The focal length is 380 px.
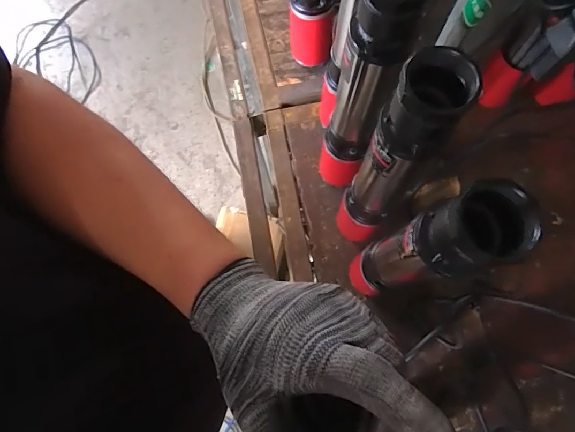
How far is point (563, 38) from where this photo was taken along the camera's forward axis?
8.56 inches

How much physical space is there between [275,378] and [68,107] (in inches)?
10.53

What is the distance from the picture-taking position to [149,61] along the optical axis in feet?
5.417

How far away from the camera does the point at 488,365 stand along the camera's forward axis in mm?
620

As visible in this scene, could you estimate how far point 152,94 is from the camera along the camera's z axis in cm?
161.5

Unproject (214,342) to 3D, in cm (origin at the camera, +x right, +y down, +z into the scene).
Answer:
(-4.8, 8.3, 25.5)

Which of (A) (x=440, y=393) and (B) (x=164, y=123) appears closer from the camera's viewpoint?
(A) (x=440, y=393)

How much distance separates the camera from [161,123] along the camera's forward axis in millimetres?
1606

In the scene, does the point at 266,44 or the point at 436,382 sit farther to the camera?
the point at 266,44

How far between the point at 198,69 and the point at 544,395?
1.578 metres

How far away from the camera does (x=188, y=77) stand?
5.279 ft

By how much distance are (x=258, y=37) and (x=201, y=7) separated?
1.113 meters

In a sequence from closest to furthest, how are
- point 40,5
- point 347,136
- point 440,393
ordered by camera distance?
point 347,136
point 440,393
point 40,5

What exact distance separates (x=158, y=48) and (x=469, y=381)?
1.699 m

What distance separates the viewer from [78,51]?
1.676 meters

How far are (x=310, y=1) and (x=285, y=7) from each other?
213 mm

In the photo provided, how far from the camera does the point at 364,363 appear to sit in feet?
0.610

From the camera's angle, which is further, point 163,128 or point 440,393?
point 163,128

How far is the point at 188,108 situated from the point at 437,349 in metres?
1.362

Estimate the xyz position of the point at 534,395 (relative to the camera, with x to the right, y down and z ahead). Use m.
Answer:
(0.399, 0.290, 0.604)

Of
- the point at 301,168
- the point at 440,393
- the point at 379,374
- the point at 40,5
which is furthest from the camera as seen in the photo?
the point at 40,5

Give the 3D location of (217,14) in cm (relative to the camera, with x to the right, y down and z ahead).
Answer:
(-14.8, -42.5, 79.1)

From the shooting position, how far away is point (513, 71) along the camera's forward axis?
1.978ft
